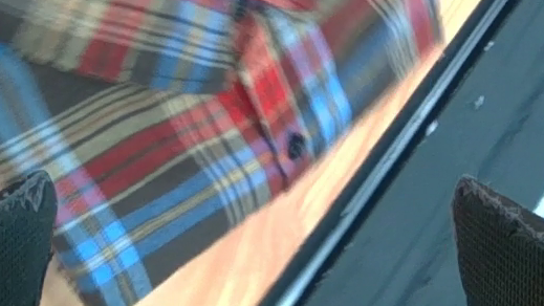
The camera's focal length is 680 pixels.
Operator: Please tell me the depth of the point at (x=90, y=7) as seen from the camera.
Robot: 25.4 centimeters
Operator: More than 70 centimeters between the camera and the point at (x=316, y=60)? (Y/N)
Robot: N
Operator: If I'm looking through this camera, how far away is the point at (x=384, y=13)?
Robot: 35.0 centimeters
